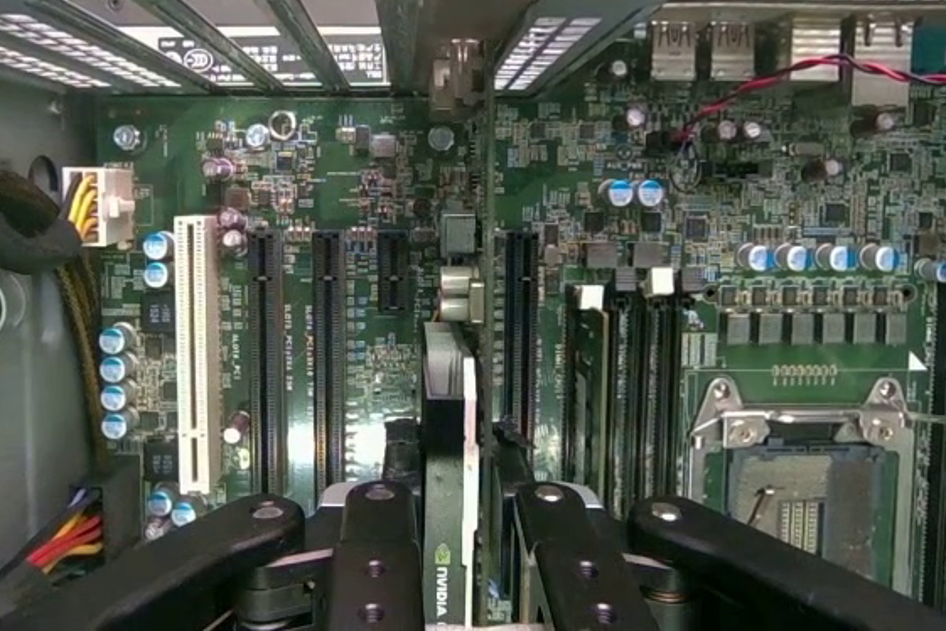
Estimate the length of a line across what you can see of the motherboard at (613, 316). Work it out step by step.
True size ≈ 27.4 cm
Opposite edges: (105, 278), (935, 340)
Apparent size = √((935 − 105)² + (340 − 278)²) = 832 px
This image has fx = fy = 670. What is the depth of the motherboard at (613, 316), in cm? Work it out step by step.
Depth = focal length × true size ÷ apparent size = 670 × 27.4 ÷ 832 = 22.1 cm
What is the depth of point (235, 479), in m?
0.215
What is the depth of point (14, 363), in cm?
18.1
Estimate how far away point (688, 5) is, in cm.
17.6
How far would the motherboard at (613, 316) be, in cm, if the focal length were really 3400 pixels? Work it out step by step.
Depth = focal length × true size ÷ apparent size = 3400 × 27.4 ÷ 832 = 112.0 cm
